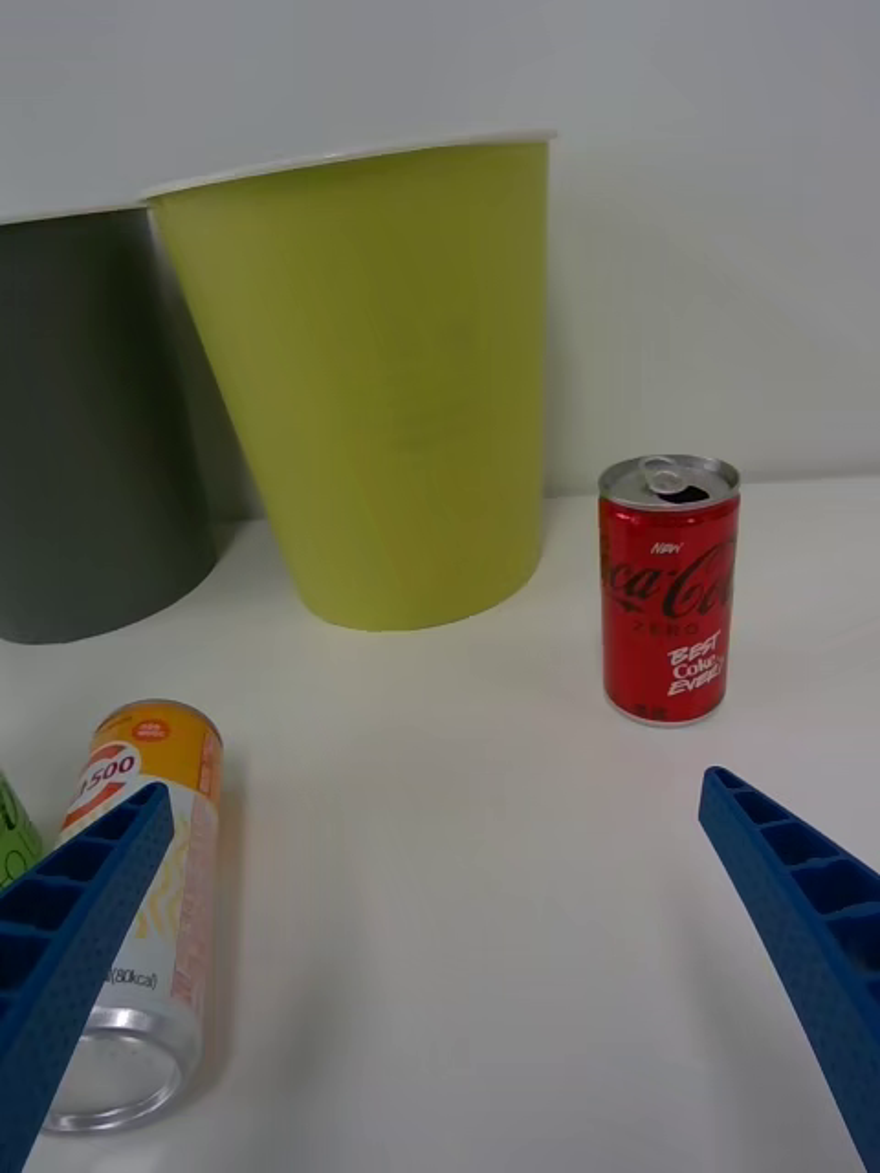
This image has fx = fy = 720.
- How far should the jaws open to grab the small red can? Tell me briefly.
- 0.05 metres
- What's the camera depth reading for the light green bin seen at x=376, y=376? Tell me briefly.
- Depth: 0.32 metres.
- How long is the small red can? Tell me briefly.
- around 0.11 metres
